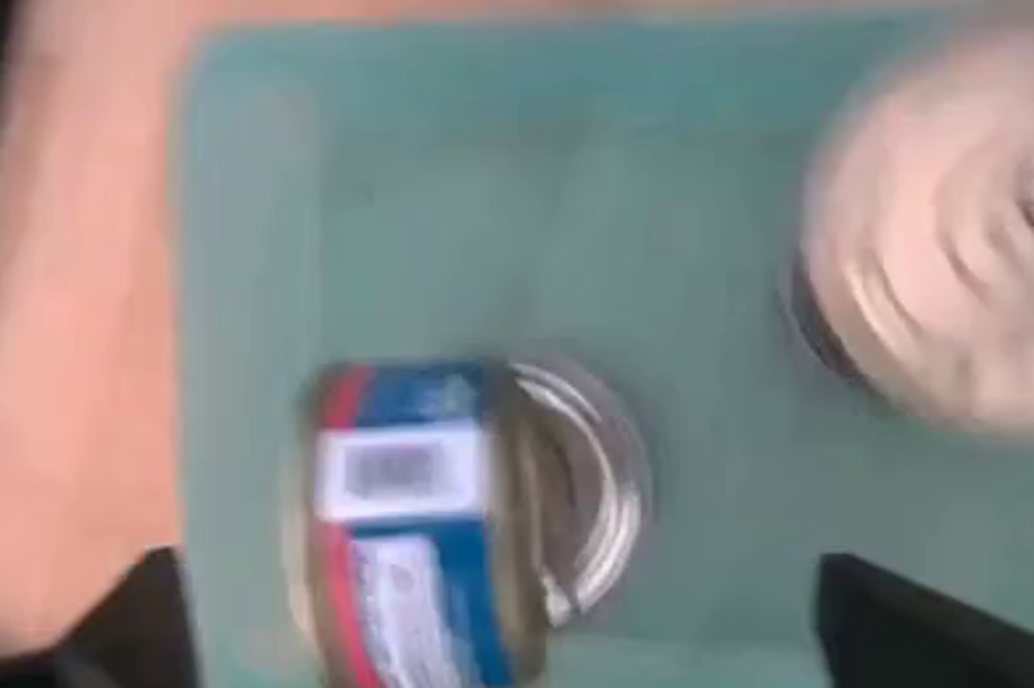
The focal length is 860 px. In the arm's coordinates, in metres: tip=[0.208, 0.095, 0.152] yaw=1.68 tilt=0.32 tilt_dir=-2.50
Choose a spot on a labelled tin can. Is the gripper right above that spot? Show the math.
Labelled tin can: pixel (1014, 280)
Where the gripper would land: (653, 460)
Error right in the picture ≈ 0.081 m
Error up in the picture ≈ 0.048 m
Picture right, in the arm's axes = (cos(yaw), sin(yaw)) = (cos(1.68), sin(1.68)) = (-0.109, 0.994)
Picture up, in the arm's axes = (-sin(yaw), cos(yaw)) = (-0.994, -0.109)
Move = error right × picture right + error up × picture up = 0.081 × (-0.109, 0.994) + 0.048 × (-0.994, -0.109) = (-0.057, 0.075) m
Goal = tip + move = (0.208, 0.095) + (-0.057, 0.075) = (0.151, 0.170) m
Length of the move = √((-0.057)² + 0.075²) = 0.094 m
Lined up (within 0.02 m)? 0.094 ≥ 0.02, so no
